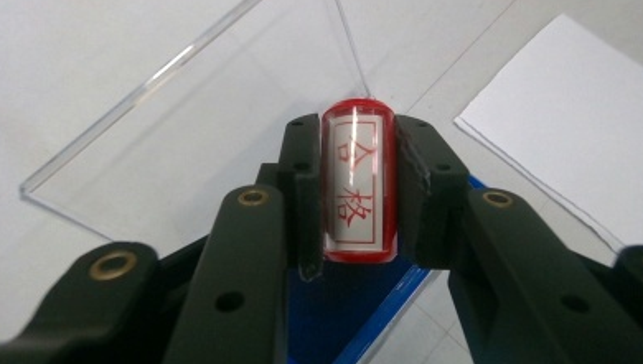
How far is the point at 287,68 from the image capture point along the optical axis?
0.753 feet

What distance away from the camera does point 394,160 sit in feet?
0.350

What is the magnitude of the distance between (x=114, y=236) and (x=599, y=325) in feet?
0.705

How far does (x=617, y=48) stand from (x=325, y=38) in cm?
18.5

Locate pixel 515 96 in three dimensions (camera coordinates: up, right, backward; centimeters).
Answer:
(5.2, 11.6, -21.0)

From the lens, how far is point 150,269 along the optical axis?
0.205ft

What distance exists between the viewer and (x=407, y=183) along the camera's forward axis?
96mm

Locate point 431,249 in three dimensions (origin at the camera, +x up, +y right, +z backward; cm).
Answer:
(-1.7, 2.7, -8.8)

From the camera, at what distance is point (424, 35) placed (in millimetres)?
230

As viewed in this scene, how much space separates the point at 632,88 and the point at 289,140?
22.8 centimetres

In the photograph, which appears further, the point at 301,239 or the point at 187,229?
the point at 187,229

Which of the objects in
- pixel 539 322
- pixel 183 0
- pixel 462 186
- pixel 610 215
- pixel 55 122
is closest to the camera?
pixel 539 322

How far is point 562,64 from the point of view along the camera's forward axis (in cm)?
21.5

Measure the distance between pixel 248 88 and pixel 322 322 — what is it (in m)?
0.146

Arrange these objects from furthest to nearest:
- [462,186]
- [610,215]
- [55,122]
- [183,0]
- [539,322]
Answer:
[183,0] → [55,122] → [610,215] → [462,186] → [539,322]

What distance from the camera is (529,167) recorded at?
0.642 feet

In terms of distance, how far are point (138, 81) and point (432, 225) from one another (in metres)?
0.222

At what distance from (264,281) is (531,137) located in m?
0.198

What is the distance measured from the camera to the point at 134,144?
218 mm

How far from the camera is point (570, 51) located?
21.8 cm

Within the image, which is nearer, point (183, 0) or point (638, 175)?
point (638, 175)

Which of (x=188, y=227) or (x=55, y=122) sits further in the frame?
(x=55, y=122)

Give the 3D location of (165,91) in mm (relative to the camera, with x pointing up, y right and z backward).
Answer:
(58, -99, -229)
